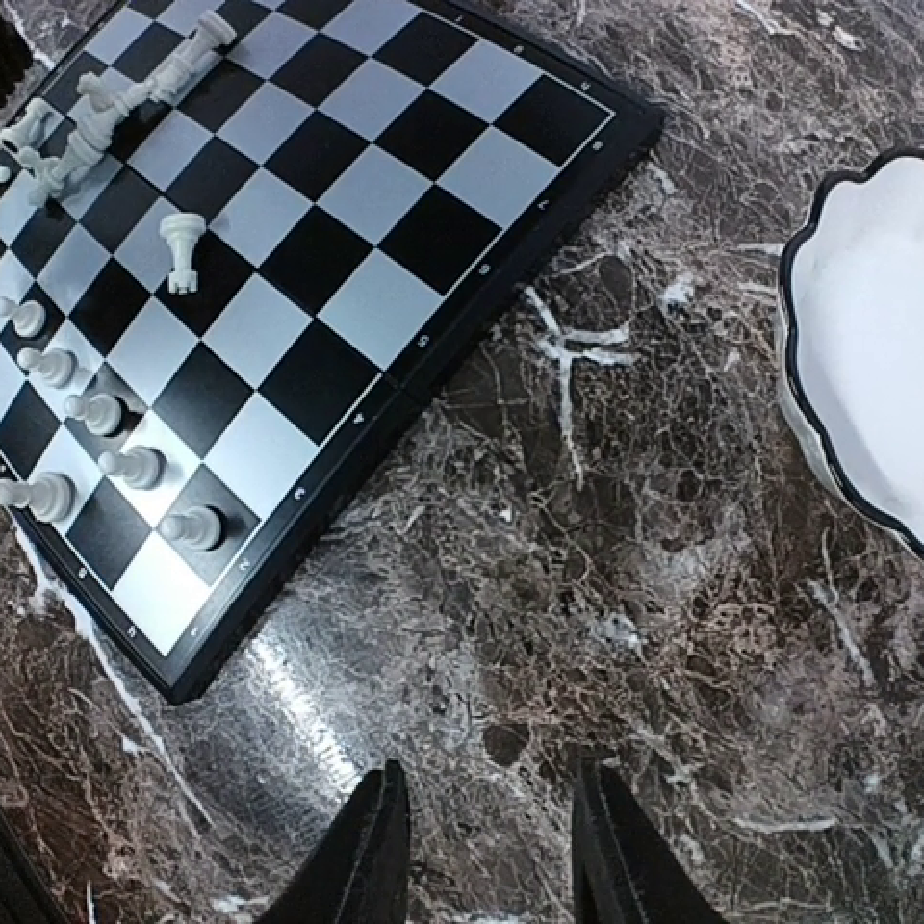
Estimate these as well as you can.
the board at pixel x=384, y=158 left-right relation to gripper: Left.
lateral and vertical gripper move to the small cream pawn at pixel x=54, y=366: Left by 6.8 inches and up by 1.0 inches.
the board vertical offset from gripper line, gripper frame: Up by 3.6 inches.
